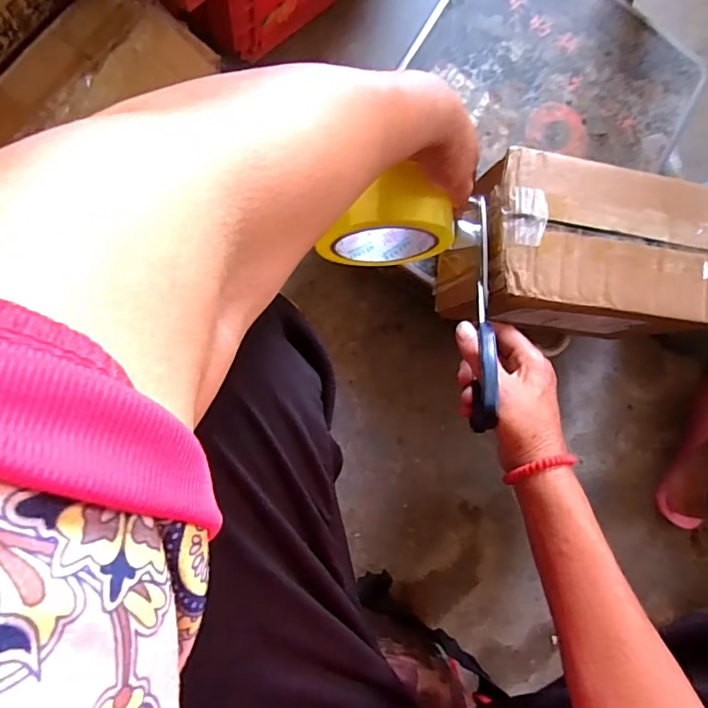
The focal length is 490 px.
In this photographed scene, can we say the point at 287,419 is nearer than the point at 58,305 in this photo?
No

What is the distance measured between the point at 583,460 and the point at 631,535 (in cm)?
12.1

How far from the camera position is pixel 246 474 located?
0.588 feet

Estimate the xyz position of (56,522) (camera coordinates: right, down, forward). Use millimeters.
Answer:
(-40, 23, 66)

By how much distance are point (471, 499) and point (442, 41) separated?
528 millimetres

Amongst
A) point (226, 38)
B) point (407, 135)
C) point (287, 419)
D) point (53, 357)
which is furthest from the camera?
point (226, 38)

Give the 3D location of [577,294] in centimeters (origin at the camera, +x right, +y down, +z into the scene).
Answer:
(17.7, -4.7, 38.8)

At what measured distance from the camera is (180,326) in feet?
0.33

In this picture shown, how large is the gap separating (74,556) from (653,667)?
31.6 cm

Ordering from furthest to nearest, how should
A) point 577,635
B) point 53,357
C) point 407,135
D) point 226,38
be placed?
point 226,38 → point 577,635 → point 407,135 → point 53,357

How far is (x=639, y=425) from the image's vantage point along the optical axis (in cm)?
64.7

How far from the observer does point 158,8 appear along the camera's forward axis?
0.41 metres

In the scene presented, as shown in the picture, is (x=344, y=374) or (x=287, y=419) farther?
(x=344, y=374)

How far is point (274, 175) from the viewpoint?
0.433 ft

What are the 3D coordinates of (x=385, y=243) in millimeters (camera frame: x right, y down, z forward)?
(28, -99, 442)

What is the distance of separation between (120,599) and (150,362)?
0.132 feet

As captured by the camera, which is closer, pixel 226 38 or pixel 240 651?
pixel 240 651

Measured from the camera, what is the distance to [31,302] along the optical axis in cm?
7.6

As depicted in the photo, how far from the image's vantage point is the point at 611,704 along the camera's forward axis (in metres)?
0.27

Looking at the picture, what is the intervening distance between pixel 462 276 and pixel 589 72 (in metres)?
0.32

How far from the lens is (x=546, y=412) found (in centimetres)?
34.0

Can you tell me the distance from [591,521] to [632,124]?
18.79 inches

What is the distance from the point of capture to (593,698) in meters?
0.27
